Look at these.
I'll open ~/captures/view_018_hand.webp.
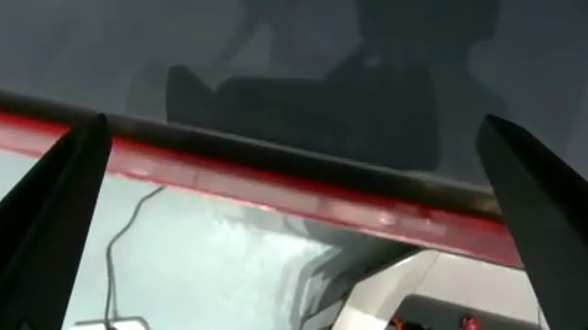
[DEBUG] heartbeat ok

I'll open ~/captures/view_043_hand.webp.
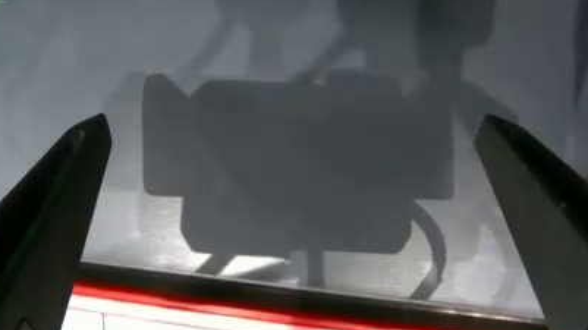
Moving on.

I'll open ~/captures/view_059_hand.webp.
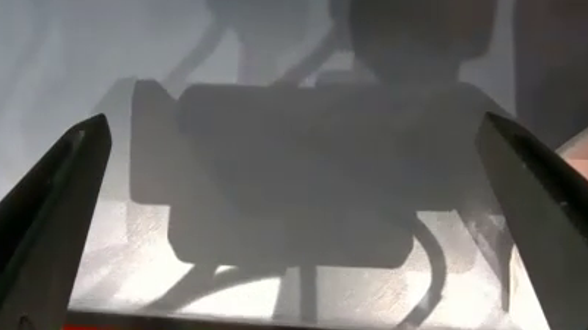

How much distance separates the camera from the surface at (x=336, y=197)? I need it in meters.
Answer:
It's 0.157 m away.
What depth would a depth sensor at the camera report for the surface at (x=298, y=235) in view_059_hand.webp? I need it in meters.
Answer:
Approximately 0.158 m.
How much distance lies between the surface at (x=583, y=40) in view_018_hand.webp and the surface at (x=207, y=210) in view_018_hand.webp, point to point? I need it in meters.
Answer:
Around 1.033 m.
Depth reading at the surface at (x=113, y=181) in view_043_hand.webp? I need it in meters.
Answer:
I'd say 0.160 m.
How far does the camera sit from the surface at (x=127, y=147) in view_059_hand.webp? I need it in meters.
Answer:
Around 0.154 m.
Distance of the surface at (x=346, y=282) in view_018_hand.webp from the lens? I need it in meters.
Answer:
Maybe 1.123 m.
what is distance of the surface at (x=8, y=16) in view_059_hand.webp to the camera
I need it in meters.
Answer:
That's 0.149 m.
